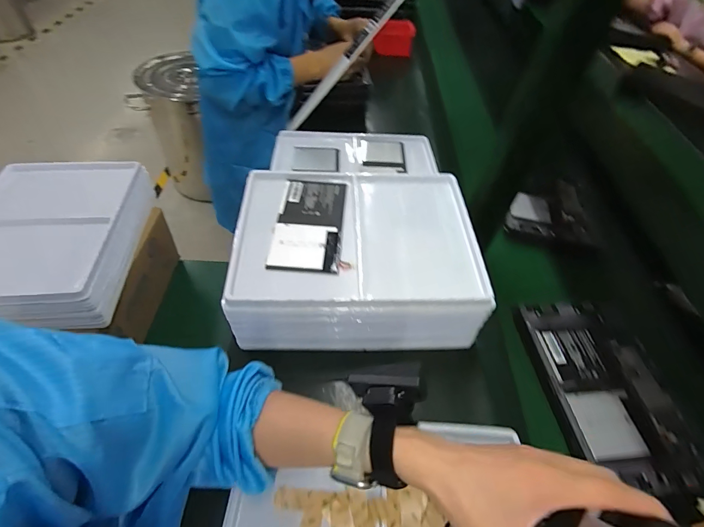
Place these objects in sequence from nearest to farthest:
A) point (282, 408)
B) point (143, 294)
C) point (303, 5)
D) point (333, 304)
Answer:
point (282, 408) → point (333, 304) → point (143, 294) → point (303, 5)

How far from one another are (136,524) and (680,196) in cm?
128.8

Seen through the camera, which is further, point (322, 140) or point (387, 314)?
point (322, 140)

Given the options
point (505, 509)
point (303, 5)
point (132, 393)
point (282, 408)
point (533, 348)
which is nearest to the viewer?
point (505, 509)

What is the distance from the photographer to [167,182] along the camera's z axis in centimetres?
190.5

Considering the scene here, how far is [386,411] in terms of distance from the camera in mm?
329

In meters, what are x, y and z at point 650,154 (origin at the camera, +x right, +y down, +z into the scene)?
(0.754, -0.276, 0.948)

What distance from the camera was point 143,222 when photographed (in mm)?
718

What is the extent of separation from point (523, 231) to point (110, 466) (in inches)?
26.05

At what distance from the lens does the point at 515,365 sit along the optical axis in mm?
522

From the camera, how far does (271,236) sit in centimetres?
50.9

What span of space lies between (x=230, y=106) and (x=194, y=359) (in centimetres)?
67.9

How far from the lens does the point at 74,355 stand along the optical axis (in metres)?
0.275

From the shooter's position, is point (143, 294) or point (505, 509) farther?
point (143, 294)

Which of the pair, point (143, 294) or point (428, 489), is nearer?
point (428, 489)

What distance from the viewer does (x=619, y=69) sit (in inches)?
43.94

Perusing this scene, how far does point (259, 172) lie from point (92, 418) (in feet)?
1.321

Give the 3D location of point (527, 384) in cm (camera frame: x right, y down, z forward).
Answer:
(23.6, 16.2, 50.4)

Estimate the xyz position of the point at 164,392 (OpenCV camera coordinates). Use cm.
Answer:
(-15.8, 10.9, 31.7)

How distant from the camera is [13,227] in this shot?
62.9 centimetres

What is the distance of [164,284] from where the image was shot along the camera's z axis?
2.809 ft

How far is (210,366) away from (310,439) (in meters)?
0.121

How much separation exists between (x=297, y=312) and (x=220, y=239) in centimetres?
154.3
